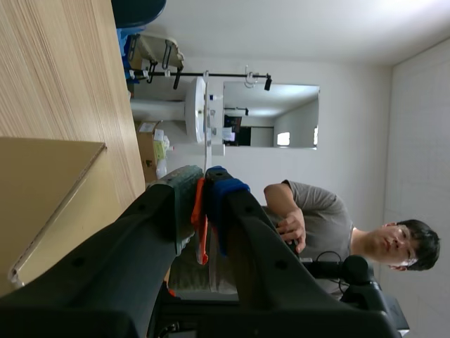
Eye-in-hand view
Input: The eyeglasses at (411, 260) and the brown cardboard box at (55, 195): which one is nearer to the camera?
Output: The brown cardboard box
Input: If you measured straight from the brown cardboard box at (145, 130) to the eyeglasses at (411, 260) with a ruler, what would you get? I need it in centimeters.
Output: About 177.0 centimetres
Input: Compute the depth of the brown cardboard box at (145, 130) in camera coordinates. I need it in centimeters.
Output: About 203.9 centimetres
